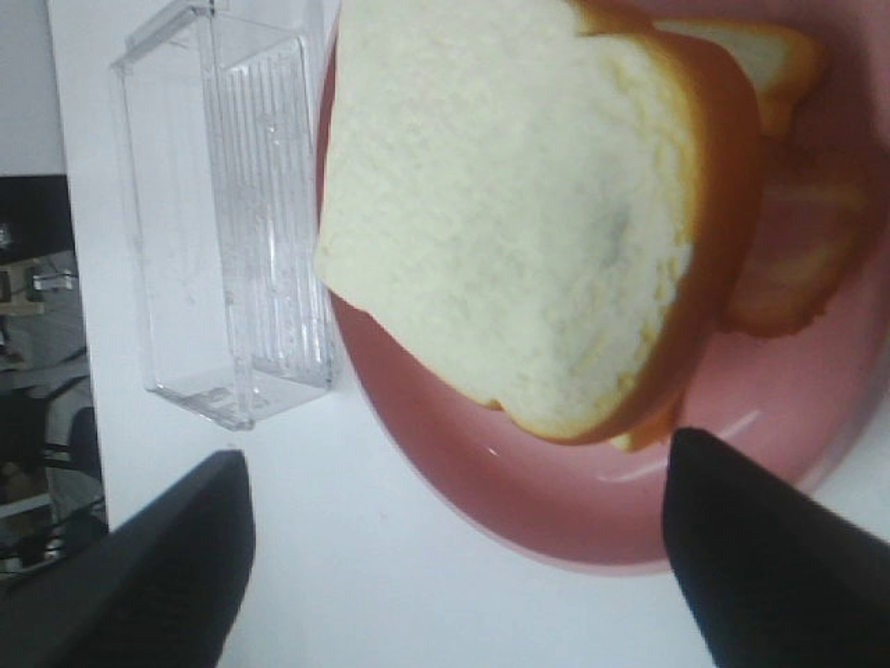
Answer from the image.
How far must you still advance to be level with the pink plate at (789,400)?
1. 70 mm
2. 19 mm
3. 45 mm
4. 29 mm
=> 3.
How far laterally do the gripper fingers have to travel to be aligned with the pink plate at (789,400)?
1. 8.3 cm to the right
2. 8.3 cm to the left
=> 1.
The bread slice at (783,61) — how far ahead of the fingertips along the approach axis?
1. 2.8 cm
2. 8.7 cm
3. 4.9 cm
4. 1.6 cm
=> 3.
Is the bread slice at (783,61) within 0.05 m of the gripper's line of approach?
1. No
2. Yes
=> 1.
